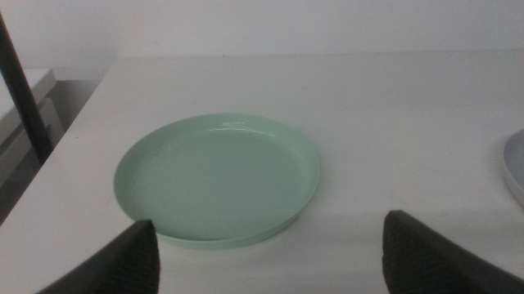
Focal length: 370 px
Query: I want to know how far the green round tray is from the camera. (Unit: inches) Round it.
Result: 13 inches
